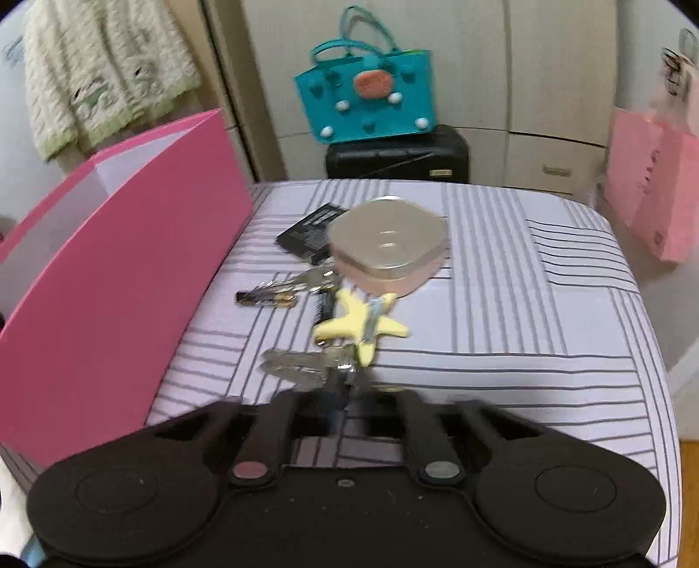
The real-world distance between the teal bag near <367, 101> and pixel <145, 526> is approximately 0.786m.
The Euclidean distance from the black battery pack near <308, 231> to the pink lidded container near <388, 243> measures 0.082m.
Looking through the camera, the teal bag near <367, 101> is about 0.641m away.
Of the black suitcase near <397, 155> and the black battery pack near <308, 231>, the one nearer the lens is the black battery pack.
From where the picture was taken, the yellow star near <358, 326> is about 0.186m away.
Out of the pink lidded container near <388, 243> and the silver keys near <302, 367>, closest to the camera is the silver keys.
